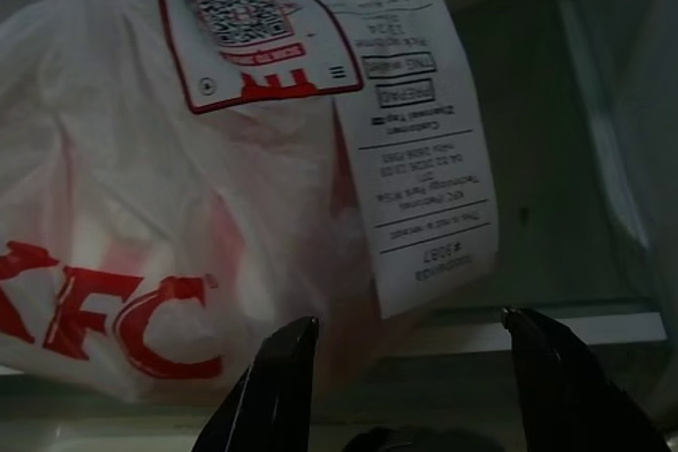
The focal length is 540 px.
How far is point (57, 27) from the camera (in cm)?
16.9
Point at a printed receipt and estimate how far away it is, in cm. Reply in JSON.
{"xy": [416, 148], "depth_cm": 18.6}
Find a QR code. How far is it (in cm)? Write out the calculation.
Location: (240, 18)
Opposite edges: (206, 24), (281, 8)
Span in pixels = √((281 − 206)² + (24 − 8)²) = 77 px
Real span ≈ 2.5 cm
Depth = focal length × real span ÷ span in pixels = 540 × 2.5 ÷ 77 = 17.5 cm
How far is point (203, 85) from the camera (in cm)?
15.9
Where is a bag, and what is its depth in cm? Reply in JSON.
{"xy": [127, 237], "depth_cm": 17.8}
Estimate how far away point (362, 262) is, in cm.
17.2
